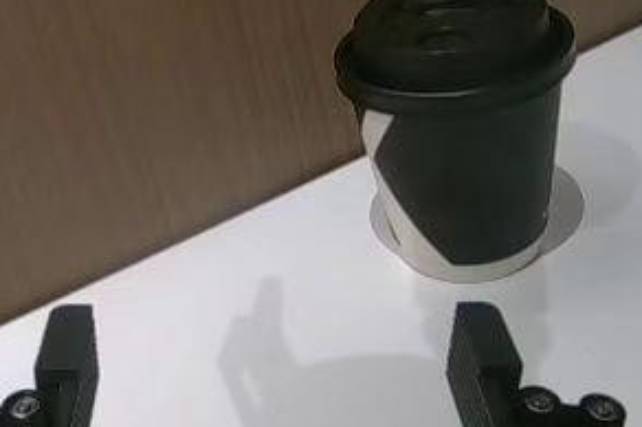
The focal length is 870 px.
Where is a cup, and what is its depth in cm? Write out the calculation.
Position in the image: (456, 56)
Edges: (355, 104), (554, 138)
Size in pixels = √((554 - 355)² + (138 - 104)²) = 202 px
Physical size ≈ 7.5 cm
Depth = focal length · physical size / size in pixels = 870 · 7.5 / 202 = 32.3 cm
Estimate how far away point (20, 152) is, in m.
0.38
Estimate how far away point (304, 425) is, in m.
0.31
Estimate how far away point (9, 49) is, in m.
0.35
